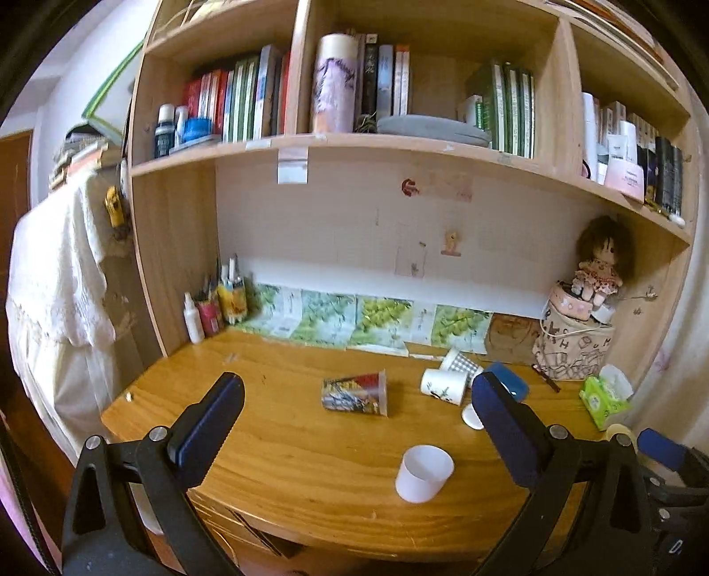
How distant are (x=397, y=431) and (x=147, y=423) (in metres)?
0.473

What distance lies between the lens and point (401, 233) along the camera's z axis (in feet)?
2.025

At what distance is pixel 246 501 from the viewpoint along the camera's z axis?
0.928 feet

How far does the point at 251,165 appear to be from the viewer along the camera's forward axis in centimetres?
61.2

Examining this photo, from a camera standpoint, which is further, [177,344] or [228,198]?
[228,198]

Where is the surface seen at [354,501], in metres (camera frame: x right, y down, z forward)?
(-0.001, 0.290, 0.306)

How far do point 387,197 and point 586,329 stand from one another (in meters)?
0.565

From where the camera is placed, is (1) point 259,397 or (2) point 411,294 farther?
(2) point 411,294

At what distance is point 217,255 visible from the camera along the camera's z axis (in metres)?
0.718

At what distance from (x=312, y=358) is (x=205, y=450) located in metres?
0.553

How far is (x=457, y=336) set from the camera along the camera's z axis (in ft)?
2.269

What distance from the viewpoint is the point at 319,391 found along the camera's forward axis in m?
0.517

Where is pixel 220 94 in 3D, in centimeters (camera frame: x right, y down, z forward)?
(-29.0, -43.5, 41.1)

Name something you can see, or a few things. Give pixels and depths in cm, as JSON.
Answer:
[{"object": "white plastic cup", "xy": [422, 473], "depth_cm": 27.4}, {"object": "colourful printed cup", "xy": [355, 394], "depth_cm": 43.9}]

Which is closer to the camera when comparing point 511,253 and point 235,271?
point 511,253

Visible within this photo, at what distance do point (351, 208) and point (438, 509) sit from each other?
2.034 feet

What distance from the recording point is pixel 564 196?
485 millimetres

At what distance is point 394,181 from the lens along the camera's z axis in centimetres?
57.2
